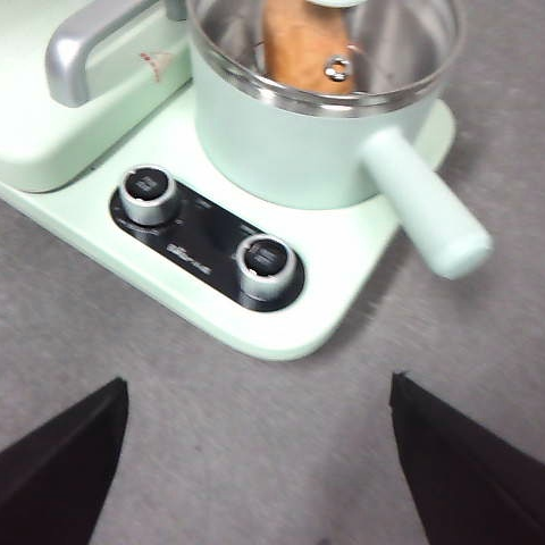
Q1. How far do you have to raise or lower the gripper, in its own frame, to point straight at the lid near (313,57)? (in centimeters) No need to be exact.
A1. It's 8 cm up in the gripper's frame.

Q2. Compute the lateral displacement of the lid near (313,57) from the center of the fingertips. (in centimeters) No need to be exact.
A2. Just about 3 cm right.

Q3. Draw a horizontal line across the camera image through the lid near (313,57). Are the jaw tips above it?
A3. No.

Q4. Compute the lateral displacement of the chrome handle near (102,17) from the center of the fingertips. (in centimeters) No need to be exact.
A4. Just about 9 cm left.

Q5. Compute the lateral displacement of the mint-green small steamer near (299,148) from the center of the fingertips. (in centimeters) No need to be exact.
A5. Just about 2 cm right.

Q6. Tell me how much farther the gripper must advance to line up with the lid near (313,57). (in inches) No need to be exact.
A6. Around 8 in to go.

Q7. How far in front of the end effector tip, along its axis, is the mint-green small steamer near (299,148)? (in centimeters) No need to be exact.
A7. I'd say 19 cm.

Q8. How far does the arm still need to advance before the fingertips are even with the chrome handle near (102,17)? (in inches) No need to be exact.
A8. Estimated 9 in.

